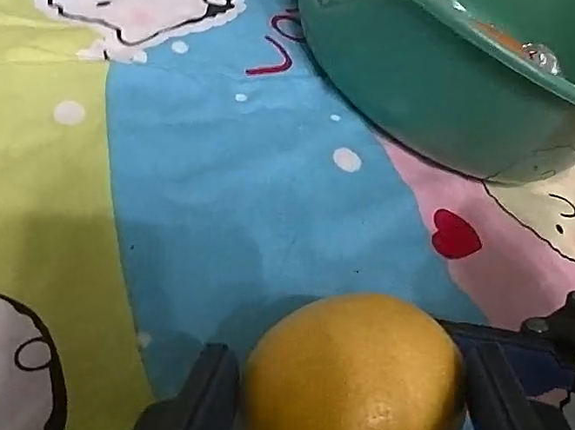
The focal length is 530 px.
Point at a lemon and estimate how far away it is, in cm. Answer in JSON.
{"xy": [354, 386], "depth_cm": 10.3}
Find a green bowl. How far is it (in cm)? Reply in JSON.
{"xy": [402, 45], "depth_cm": 19.7}
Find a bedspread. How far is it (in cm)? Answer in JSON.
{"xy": [6, 131], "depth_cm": 14.8}
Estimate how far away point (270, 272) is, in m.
0.169
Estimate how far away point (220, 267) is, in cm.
16.1
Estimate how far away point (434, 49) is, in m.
0.189
